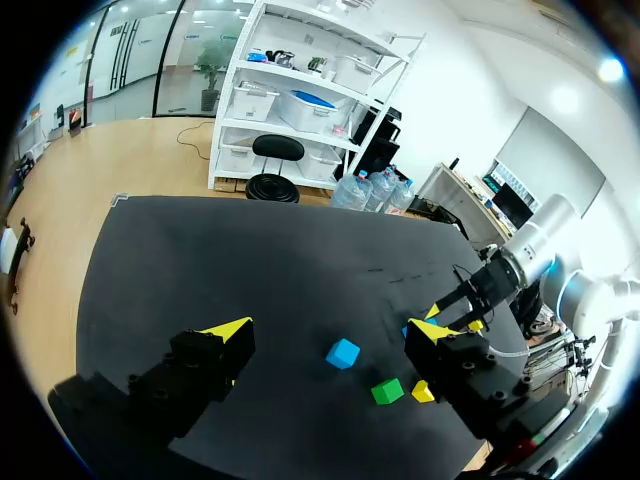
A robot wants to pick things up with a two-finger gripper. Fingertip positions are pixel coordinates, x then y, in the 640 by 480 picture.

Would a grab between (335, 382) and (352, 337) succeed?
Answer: Yes

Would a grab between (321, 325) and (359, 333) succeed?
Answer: No

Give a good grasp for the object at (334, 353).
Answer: [[323, 345], [354, 365]]

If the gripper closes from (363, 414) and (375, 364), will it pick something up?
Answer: No

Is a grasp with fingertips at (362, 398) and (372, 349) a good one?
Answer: No

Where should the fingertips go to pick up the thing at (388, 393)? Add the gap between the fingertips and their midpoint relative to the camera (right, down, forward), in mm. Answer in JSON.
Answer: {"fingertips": [[376, 377], [390, 407]], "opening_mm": 56, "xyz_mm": [78, 216, 245]}

